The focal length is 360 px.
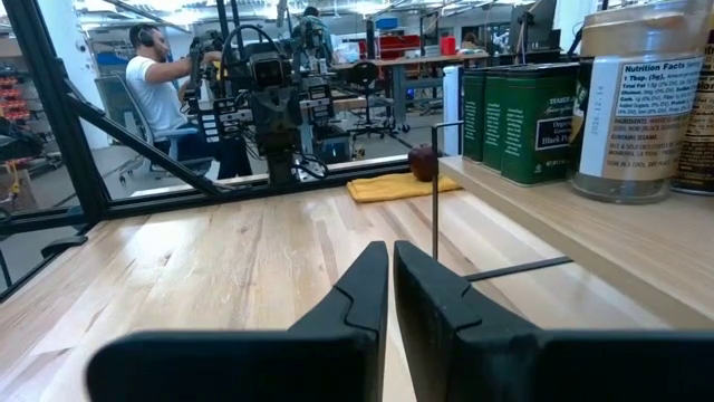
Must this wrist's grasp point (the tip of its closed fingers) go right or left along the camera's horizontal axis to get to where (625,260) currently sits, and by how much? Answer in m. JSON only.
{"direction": "right", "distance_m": 0.111}

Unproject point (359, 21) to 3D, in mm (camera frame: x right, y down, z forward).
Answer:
(38, -1980, 4005)

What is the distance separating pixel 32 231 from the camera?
2.220 feet

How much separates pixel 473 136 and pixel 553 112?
0.250 feet

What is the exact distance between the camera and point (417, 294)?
0.260 feet

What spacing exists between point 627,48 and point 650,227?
97 mm

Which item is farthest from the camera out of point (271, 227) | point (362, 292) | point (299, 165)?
point (299, 165)

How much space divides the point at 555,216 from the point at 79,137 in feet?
2.527

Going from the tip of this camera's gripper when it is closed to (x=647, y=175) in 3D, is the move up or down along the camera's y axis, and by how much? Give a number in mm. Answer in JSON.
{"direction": "up", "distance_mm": 33}

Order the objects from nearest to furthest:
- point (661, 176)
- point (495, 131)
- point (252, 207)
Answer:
point (661, 176) → point (495, 131) → point (252, 207)

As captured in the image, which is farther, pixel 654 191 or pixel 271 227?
pixel 271 227

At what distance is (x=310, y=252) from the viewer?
489 mm

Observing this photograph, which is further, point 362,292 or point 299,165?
point 299,165

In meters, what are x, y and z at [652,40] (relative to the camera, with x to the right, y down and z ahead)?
(0.156, -0.085, 0.190)

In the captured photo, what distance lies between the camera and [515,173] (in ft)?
0.866

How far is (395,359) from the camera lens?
30.9 centimetres

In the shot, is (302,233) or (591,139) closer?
(591,139)

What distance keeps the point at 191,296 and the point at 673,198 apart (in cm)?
44.6

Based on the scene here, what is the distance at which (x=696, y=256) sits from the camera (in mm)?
160

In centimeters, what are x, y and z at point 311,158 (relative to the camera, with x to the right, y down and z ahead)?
(-9.7, -9.3, 79.1)

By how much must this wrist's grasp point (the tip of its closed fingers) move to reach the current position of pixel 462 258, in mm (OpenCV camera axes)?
(119, 51, 334)

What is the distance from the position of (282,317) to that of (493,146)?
0.258 meters

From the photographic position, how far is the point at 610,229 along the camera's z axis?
0.189 m

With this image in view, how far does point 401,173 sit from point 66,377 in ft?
2.029

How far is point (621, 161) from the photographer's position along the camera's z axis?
0.699 ft

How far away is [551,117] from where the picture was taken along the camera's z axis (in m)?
0.249

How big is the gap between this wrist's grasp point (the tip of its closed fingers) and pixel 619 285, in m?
0.123
